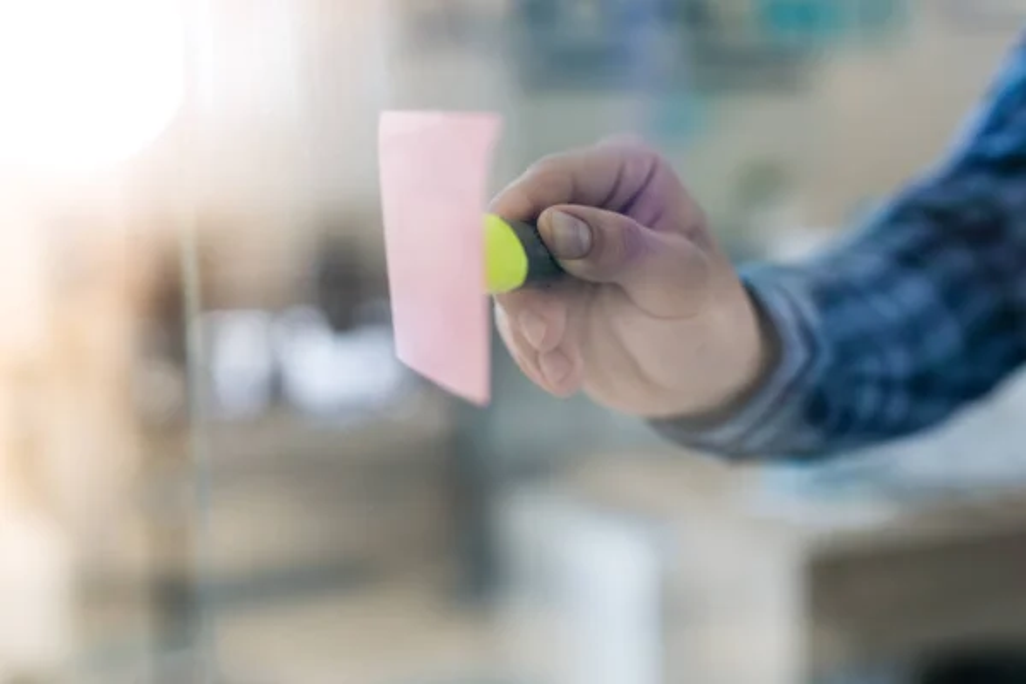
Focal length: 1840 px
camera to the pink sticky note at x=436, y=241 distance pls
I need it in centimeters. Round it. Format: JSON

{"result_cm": 53}

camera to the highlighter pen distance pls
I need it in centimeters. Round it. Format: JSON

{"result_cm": 53}

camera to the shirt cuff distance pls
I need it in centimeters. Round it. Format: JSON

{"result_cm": 68}

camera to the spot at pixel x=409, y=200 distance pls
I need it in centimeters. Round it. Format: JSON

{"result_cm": 54}

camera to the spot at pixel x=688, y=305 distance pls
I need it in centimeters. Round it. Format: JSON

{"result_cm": 59}

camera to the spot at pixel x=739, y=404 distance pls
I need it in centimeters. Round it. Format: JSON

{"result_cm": 66}

